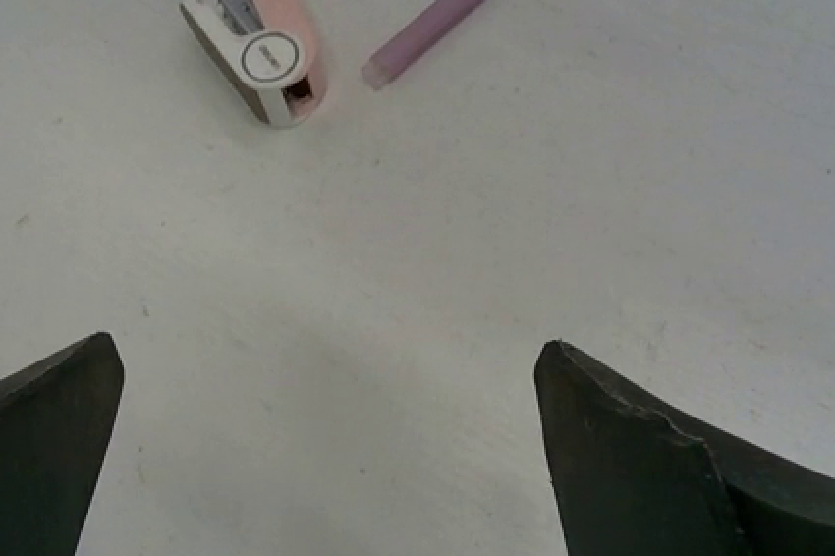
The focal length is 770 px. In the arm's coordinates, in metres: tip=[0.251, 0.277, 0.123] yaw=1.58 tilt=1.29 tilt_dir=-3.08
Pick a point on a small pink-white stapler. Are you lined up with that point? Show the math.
Small pink-white stapler: at (260, 36)
Spot straight below the gripper: (390, 455)
Offset right in the image ≈ -0.043 m
Offset up in the image ≈ 0.144 m
Image right, in the arm's axes = (cos(yaw), sin(yaw)) = (cos(1.58), sin(1.58)) = (-0.009, 1.000)
Image up, in the arm's axes = (-sin(yaw), cos(yaw)) = (-1.000, -0.009)
Move = offset right × image right + offset up × image up = -0.043 × (-0.009, 1.000) + 0.144 × (-1.000, -0.009) = (-0.144, -0.044) m
New position = tip + move = (0.251, 0.277) + (-0.144, -0.044) = (0.107, 0.233) m
Length of the move = √((-0.144)² + (-0.044)²) = 0.151 m
Lined up (within 0.02 m)? 0.151 ≥ 0.02, so no
